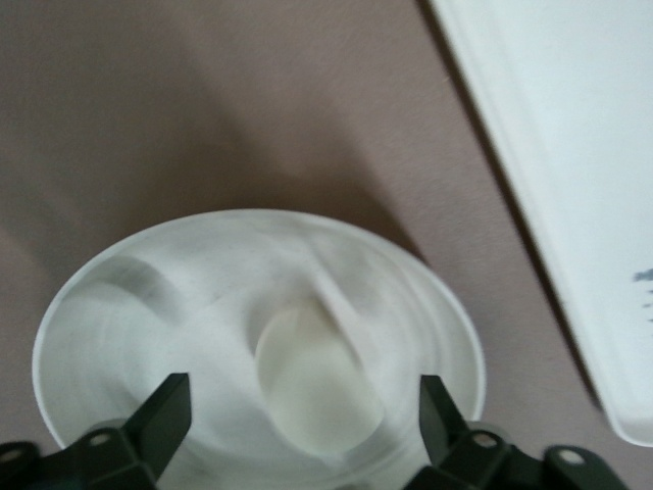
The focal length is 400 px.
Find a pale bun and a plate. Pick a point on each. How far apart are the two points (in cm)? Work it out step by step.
Pale bun: pixel (311, 379), depth ~ 17.2 cm
Plate: pixel (123, 307), depth ~ 17.0 cm
Gap across the image ~ 8.7 cm
Depth gap = 17.2 - 17.0 = 0.2 cm
Straight-line distance = sqrt(gap across the image**2 + depth gap**2) = sqrt(8.7**2 + 0.2**2) = 8.7 cm
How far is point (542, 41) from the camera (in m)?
0.14
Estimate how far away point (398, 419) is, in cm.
20.7
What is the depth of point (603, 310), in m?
0.19
